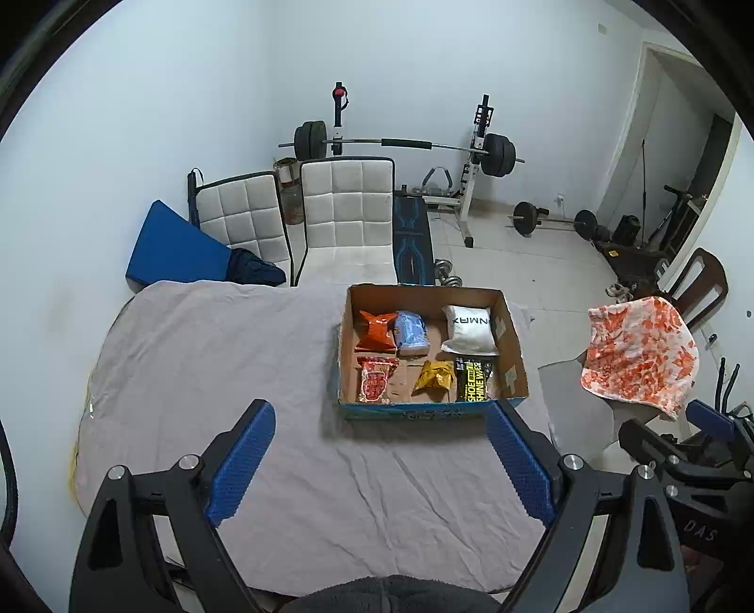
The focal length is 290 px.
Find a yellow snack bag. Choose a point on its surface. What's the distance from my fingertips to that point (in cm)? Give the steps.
Where the fingertips would meet: at (378, 395), depth ≈ 13.1 cm
Yellow snack bag: at (436, 373), depth ≈ 54.4 cm
Ahead = object depth - fingertip depth = 54.4 - 13.1 = 41.3 cm
Right of the fingertips ≈ 11.1 cm
Down from the fingertips ≈ 6.8 cm
Distance = √(ahead² + right² + down²) = √(41.3² + 11.1² + 6.8²) = 43.3 cm
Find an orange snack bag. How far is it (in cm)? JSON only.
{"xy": [378, 339], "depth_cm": 59.9}
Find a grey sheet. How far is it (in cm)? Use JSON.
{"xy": [344, 501], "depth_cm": 43.5}
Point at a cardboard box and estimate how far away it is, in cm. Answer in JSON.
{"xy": [428, 301], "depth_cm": 62.5}
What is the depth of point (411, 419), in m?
0.53
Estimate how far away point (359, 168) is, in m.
1.06
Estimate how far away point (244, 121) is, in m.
1.24
